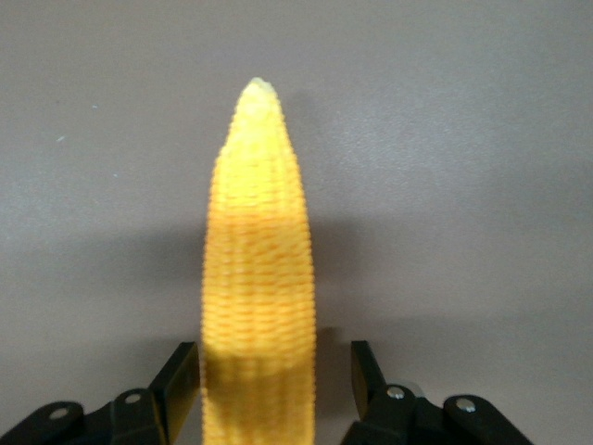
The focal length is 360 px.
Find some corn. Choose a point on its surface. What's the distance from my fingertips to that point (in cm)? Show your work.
Where the fingertips would meet: at (275, 354), depth ≈ 16.4 cm
Corn: at (260, 260), depth ≈ 13.5 cm
Ahead = object depth − fingertip depth = 13.5 − 16.4 = -2.9 cm
Right of the fingertips ≈ -0.3 cm
Down from the fingertips ≈ -4.6 cm
Total distance = √(ahead² + right² + down²) = √((-2.9)² + (-0.3)² + (-4.6)²) = 5.4 cm
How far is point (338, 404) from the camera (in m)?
0.17
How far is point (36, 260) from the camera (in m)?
0.18
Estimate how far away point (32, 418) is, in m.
0.10
